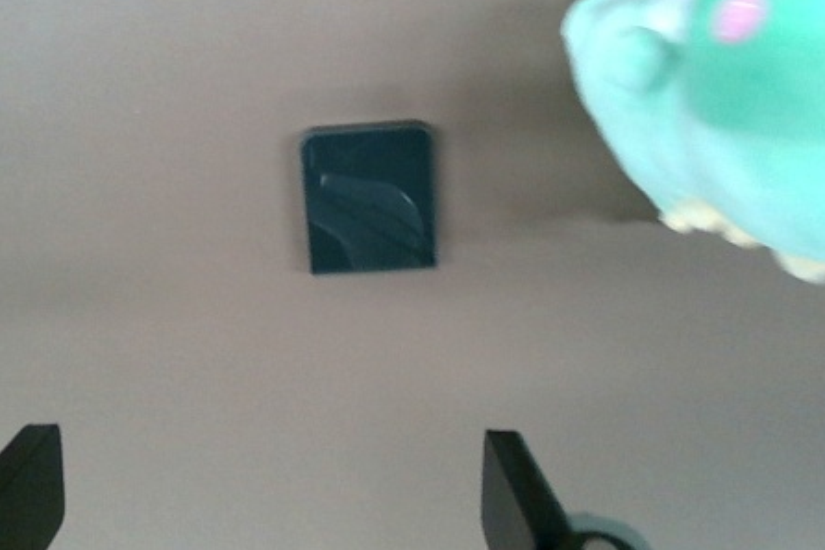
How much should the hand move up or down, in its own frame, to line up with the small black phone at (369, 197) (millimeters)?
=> Up by 26 mm.
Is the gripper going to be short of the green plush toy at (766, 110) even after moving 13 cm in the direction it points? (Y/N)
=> N.
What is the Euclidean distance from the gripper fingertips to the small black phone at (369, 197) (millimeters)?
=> 247 mm.
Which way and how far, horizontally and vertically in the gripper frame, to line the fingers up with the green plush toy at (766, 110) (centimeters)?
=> Right by 15.2 cm, then up by 7.6 cm.
